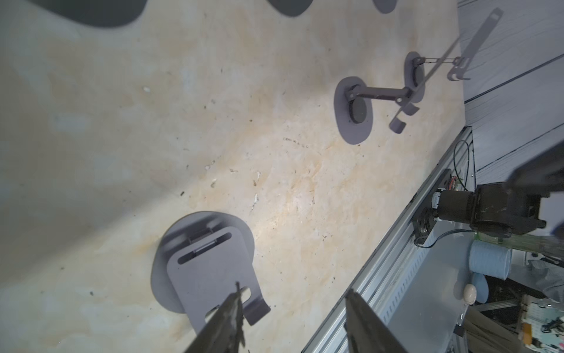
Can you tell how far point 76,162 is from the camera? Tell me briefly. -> Point 76,162 lies at roughly 12.4 cm from the camera.
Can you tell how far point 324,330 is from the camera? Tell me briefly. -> Point 324,330 lies at roughly 27.3 cm from the camera.
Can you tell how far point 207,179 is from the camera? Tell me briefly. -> Point 207,179 lies at roughly 17.0 cm from the camera.
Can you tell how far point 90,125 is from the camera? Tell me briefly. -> Point 90,125 lies at roughly 12.7 cm from the camera.
